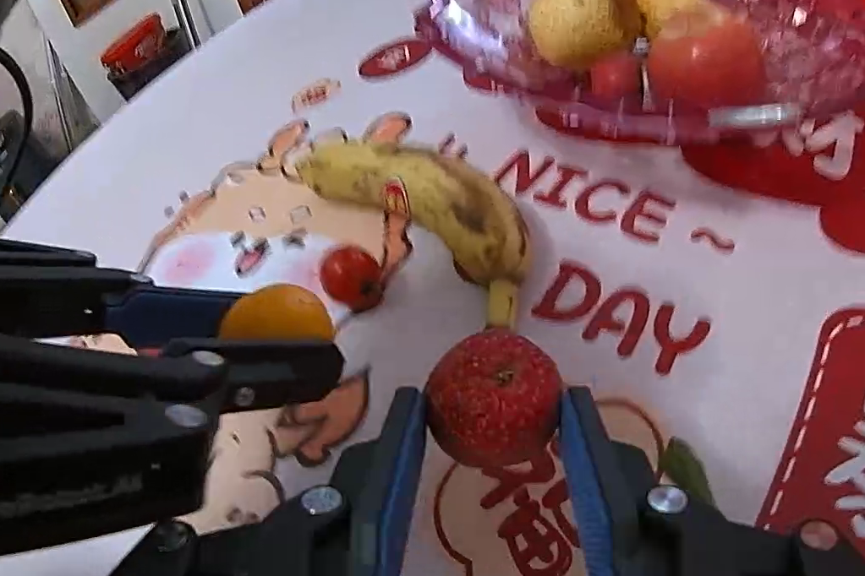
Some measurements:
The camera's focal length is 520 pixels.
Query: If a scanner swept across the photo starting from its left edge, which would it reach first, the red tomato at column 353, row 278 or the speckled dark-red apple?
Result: The red tomato.
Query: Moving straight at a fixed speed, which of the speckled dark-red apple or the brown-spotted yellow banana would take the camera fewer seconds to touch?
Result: The speckled dark-red apple.
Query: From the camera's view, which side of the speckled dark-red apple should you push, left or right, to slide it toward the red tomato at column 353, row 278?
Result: Right.
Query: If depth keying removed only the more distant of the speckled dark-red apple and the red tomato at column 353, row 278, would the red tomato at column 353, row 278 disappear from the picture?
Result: Yes.
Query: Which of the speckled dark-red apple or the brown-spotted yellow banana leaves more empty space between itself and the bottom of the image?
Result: The brown-spotted yellow banana.
